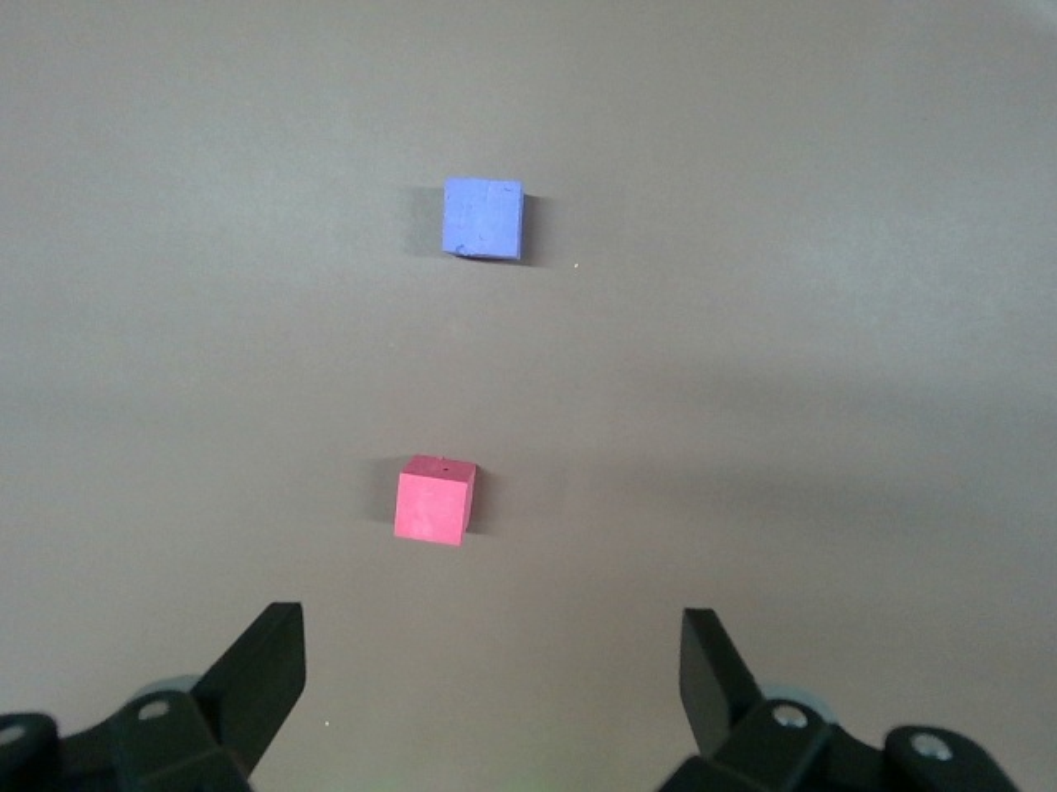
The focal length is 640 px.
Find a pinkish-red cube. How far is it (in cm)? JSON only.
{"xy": [436, 500], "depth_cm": 55.4}
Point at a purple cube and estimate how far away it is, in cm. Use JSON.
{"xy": [483, 218], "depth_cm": 51.1}
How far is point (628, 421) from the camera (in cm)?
59.7
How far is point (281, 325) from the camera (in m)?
0.589
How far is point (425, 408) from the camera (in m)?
0.599
